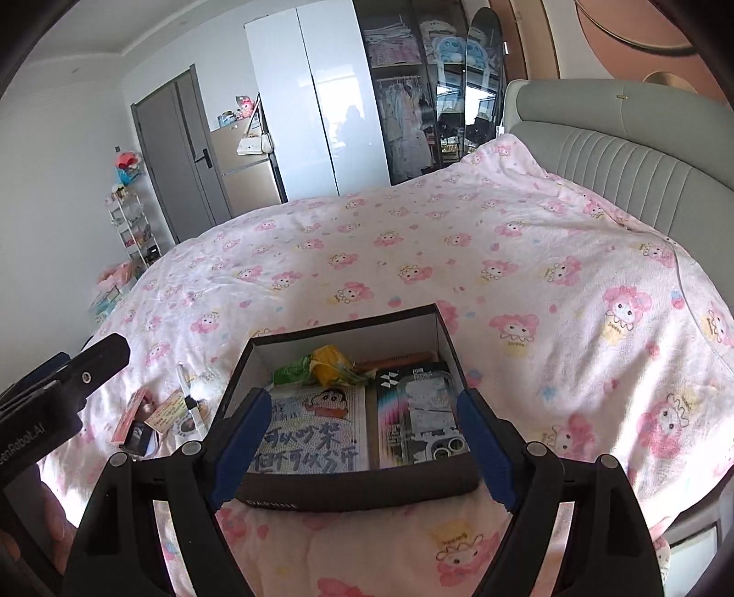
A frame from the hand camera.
Query: Has the surface at (252, 187) got more than 140 centimetres of space between it and the camera?
Result: Yep.
Query: How far off is the surface at (397, 122) from whoever took this picture? Tell me briefly.
Result: Around 165.4 centimetres.
Query: What's the 3D distance the surface at (346, 361) to the surface at (578, 345)? Tell me briefly.
Result: I get 35.7 centimetres.
Query: How far away from the viewer does the surface at (578, 345) sit? Tell me briefly.
Result: Roughly 33.3 centimetres from the viewpoint.
Query: Please tell me the depth of the surface at (415, 408) as seen from the camera. Tell me briefly.
Result: Looks like 32.8 centimetres.
Query: I want to know how far the surface at (132, 229) is from the camera. Tell me briefly.
Result: 186.9 centimetres.
Query: Looking at this photo, what's the depth of the surface at (346, 361)? Tell me briefly.
Result: That's 40.9 centimetres.
Query: Find the depth of the surface at (157, 275). Tell me briefly.
Result: Depth: 100.3 centimetres.
